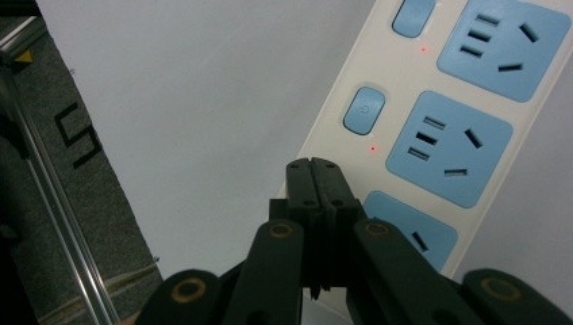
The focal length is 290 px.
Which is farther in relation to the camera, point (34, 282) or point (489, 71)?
point (34, 282)

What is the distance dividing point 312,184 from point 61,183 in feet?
4.03

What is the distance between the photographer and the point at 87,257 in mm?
970

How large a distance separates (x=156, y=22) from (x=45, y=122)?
3.922 feet

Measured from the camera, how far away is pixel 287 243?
0.219ft

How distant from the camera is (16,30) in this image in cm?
109.3

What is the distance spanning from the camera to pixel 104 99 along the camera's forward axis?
0.570 feet

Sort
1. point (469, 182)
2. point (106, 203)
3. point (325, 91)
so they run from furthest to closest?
point (106, 203) → point (325, 91) → point (469, 182)

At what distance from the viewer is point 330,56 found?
14.8 centimetres

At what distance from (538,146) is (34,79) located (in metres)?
1.45

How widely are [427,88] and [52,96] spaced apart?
1.33 meters

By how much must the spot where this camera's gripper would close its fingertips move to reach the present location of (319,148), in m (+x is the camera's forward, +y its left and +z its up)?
(0.004, -0.003, 0.012)

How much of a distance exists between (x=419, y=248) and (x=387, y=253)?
53mm

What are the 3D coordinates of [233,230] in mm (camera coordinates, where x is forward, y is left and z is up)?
(152, 27, -36)

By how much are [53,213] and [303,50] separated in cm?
121.3

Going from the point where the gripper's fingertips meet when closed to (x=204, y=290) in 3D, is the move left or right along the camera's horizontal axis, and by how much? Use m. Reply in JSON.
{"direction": "left", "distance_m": 0.026}

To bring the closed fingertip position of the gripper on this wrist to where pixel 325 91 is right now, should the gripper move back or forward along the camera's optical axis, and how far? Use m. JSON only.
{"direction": "forward", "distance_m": 0.035}

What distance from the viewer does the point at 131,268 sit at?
3.054ft

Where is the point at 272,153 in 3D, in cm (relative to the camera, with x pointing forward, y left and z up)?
(15.0, 0.7, 0.4)

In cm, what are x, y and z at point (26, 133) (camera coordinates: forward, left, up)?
(106.9, 95.3, 10.5)

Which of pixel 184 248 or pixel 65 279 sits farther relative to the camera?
pixel 65 279

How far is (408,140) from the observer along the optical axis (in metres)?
0.11

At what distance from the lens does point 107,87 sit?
174mm

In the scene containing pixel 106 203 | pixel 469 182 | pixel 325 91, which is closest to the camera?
pixel 469 182

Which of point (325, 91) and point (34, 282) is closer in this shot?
point (325, 91)

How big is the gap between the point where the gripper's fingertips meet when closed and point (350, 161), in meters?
0.02

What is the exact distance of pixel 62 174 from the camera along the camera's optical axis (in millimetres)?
1021
